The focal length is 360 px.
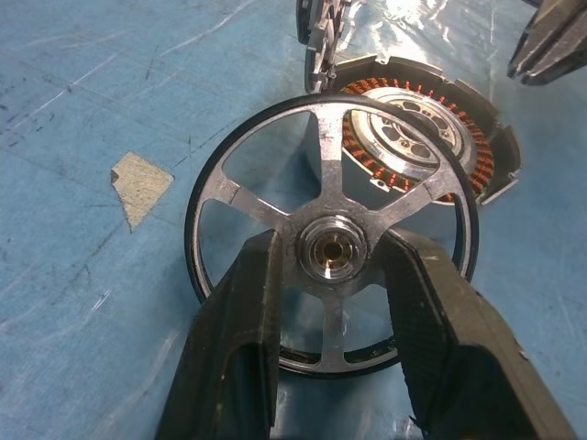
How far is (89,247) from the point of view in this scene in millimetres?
129

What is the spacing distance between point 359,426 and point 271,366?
72mm

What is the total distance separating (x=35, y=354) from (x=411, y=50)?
0.898ft

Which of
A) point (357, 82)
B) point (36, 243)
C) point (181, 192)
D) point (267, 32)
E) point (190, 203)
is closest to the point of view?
point (190, 203)

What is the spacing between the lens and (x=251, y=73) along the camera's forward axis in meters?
0.203

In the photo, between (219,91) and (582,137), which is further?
(582,137)

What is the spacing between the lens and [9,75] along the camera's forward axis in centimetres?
16.4

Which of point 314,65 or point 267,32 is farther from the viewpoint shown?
point 267,32

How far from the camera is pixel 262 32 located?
22.8cm

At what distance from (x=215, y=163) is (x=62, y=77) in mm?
127

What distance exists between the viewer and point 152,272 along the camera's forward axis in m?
0.129

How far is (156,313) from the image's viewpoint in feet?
0.398

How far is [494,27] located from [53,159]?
1.149ft

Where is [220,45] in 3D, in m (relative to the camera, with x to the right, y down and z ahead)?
(-0.043, -0.104, 0.211)

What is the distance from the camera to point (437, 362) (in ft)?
0.200

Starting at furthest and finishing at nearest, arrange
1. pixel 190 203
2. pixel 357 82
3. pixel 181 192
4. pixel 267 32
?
pixel 267 32 > pixel 357 82 > pixel 181 192 > pixel 190 203

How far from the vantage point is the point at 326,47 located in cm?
12.1

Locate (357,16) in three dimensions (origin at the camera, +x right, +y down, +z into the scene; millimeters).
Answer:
(47, -153, 267)

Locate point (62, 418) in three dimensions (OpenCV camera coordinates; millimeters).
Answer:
(-66, 56, 101)

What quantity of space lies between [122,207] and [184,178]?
1.09 inches

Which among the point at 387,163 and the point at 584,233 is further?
the point at 584,233

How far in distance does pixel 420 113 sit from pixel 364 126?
3.3cm

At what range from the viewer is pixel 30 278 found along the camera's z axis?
0.119 meters
